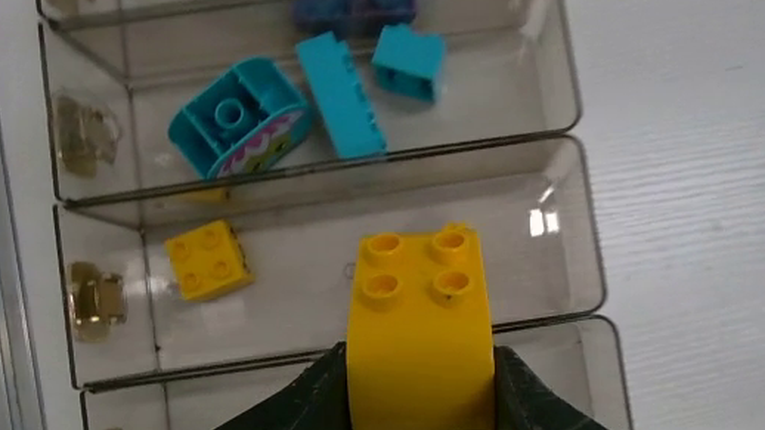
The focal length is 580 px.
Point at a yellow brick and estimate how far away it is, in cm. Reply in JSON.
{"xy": [207, 256], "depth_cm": 28.3}
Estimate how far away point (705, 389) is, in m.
0.302
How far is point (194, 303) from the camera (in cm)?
30.2
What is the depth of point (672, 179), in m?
0.308
